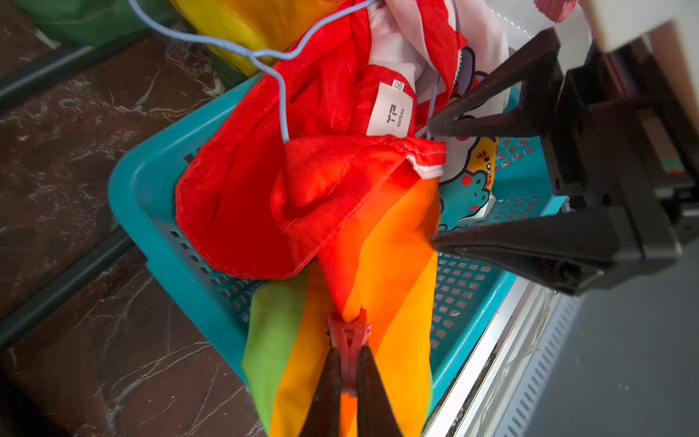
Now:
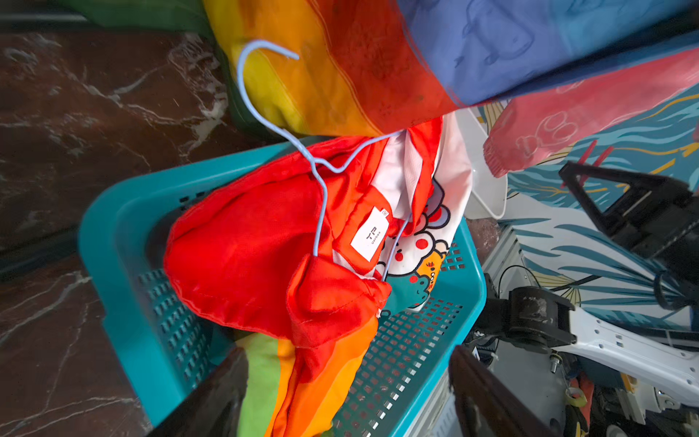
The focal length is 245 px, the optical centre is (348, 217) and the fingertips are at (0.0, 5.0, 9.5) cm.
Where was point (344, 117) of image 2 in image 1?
[293, 9]
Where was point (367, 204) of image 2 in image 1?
[372, 85]
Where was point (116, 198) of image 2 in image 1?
[128, 167]
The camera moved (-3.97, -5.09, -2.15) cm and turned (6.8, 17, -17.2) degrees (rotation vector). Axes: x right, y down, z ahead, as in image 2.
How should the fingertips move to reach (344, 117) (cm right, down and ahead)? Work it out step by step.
Same point in image 1: (293, 9)
Lens distortion: small
Without the rotation = (293, 9) rotated by (-6.8, -17, 17.2) degrees = (282, 25)
Disparity in y = 25 - 117 = -92 px
Pixels from centre = 25 - 217 = -192 px
Depth = (focal length * move down - pixels from centre * move ahead) / disparity = (245 * (-5.09) - (-192) * (-2.15)) / (-92) = (-1247.05 - 412.8) / (-92) = -1659.85 / (-92) = 18.0 cm
Right of the camera: about -0.3 cm
Down from the camera: about -6.9 cm
From the fingertips = (right, down, depth) - fingertips = (-0.3, -6.9, 18.0) - (0.0, 5.0, 9.5) = (-0.3, -11.9, 8.5) cm
Would the fingertips close on that exact spot? no
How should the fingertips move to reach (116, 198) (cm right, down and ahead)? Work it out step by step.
Same point in image 1: (128, 167)
Lens distortion: small
Without the rotation = (128, 167) rotated by (-6.8, -17, 17.2) degrees = (-6, 85)
Disparity in x = -6 - 116 = -122 px
Pixels from centre = -6 - 348 = -354 px
Depth = (focal length * move right - pixels from centre * move ahead) / disparity = (245 * (-3.97) - (-354) * (-2.15)) / (-122) = (-972.65 - 761.1) / (-122) = -1733.75 / (-122) = 14.2 cm
Right of the camera = (x - centre x) * depth / focal length = (116 - 348) * 14.2 / 245 = -13.4 cm
Down from the camera = (y - centre y) * depth / focal length = (198 - 217) * 14.2 / 245 = -1.1 cm
From the fingertips = (right, down, depth) - fingertips = (-13.4, -1.1, 14.2) - (0.0, 5.0, 9.5) = (-13.4, -6.1, 4.7) cm
Would the fingertips close on that exact spot? no
